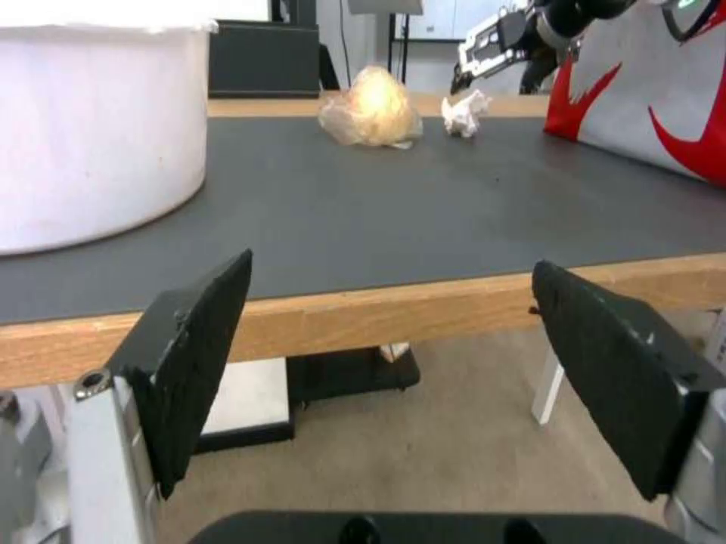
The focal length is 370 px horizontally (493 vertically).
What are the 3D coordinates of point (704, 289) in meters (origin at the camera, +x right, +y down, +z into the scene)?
(0.230, 0.009, 0.242)

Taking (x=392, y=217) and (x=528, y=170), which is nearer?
(x=392, y=217)

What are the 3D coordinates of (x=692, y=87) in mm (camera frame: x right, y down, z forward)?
(300, -125, 328)

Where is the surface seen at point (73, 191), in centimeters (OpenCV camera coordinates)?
(-15.8, -3.3, 19.9)

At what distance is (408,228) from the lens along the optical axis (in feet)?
0.847

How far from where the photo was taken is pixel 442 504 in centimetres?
99.5

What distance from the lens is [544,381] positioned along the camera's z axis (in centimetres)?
118.6

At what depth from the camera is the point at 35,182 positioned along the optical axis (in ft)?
0.618

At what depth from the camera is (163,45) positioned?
20.8 centimetres

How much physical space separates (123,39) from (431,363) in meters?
1.320

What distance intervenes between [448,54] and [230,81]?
306.5cm

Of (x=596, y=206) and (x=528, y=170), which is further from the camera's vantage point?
(x=528, y=170)

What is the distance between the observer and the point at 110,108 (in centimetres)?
19.5

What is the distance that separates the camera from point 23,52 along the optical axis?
16.4 centimetres

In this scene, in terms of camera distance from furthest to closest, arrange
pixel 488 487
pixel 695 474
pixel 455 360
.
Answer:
pixel 455 360
pixel 488 487
pixel 695 474

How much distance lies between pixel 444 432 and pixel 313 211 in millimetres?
1034

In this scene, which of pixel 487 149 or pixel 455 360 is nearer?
pixel 487 149

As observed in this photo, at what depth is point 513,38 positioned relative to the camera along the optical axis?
0.400m

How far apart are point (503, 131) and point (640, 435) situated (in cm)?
48.0

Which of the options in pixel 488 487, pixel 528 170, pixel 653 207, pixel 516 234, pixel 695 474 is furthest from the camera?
pixel 488 487

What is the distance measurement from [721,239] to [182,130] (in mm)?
378

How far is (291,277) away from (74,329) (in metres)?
0.104

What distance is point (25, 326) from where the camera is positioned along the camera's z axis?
0.169 metres
